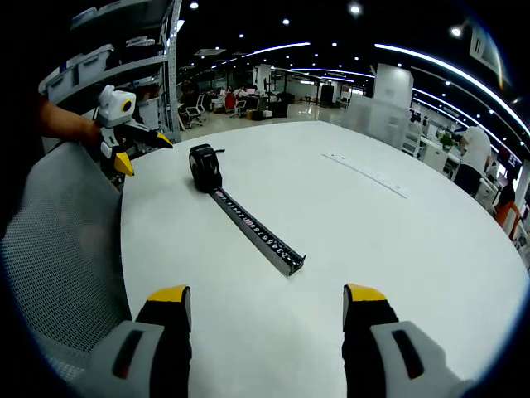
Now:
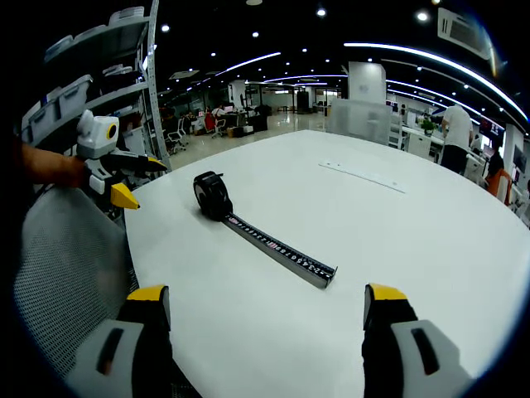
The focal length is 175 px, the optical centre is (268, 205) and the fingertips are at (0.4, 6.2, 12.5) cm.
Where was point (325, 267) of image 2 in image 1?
[294, 253]
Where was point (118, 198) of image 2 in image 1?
[119, 165]
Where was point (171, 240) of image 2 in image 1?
[158, 206]
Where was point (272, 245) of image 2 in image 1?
[247, 222]
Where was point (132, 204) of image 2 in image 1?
[128, 172]
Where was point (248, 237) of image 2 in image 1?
[228, 211]
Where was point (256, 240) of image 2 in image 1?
[235, 215]
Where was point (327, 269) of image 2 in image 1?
[295, 256]
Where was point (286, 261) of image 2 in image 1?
[256, 240]
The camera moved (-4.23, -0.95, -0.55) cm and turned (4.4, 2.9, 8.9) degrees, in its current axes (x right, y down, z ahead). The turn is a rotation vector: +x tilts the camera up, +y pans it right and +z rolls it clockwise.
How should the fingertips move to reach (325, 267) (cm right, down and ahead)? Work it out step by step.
Same point in image 1: (294, 253)
Lens distortion: too large to triangulate
Depth ≈ 21.2 cm
Right of the camera ≈ 7.5 cm
Down from the camera ≈ 8.2 cm
Offset = (right, down, depth) - fingertips = (7.5, 8.2, 21.2) - (0.4, 6.2, 12.5) = (7.1, 2.0, 8.7) cm
Is that point where the fingertips would close? no
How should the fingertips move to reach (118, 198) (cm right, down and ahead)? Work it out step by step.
Same point in image 1: (119, 165)
Lens distortion: too large to triangulate
Depth ≈ 14.7 cm
Right of the camera ≈ -17.4 cm
Down from the camera ≈ -0.8 cm
Offset = (right, down, depth) - fingertips = (-17.4, -0.8, 14.7) - (0.4, 6.2, 12.5) = (-17.8, -7.0, 2.2) cm
Is that point where the fingertips would close? no
